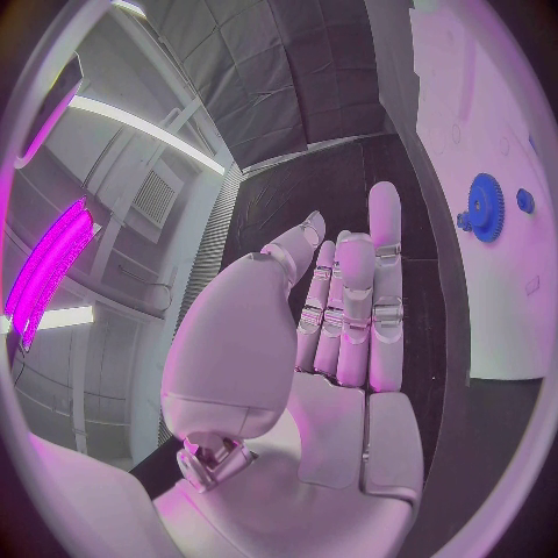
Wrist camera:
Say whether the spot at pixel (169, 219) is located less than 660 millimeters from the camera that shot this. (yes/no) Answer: no
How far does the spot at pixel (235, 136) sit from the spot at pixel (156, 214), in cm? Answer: 92.6
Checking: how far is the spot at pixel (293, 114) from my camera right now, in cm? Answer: 80.8
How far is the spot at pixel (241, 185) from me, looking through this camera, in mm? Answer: 1235
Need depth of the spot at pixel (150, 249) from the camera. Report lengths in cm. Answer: 116.0
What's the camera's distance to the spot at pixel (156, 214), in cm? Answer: 116.4
